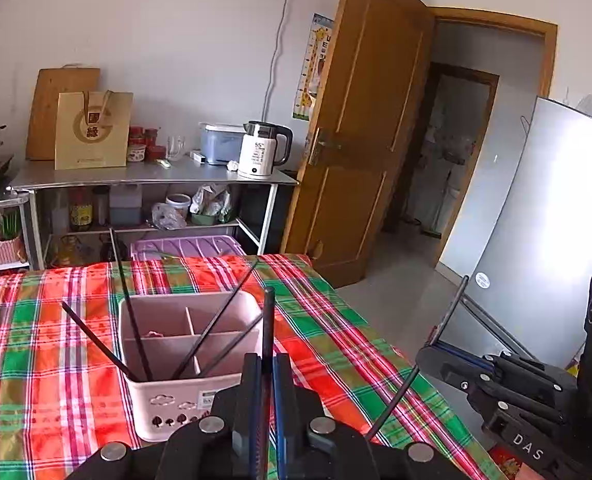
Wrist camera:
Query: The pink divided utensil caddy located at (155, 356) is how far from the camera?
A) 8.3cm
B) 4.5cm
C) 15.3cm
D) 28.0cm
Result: D
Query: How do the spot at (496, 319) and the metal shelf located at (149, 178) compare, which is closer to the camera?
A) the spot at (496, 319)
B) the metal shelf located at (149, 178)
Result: A
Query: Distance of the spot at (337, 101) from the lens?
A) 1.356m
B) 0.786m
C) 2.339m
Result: A
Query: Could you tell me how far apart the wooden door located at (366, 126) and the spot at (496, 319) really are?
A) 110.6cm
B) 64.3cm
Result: A
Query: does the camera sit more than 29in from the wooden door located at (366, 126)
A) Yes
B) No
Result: A
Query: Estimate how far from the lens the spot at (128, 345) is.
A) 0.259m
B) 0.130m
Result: A
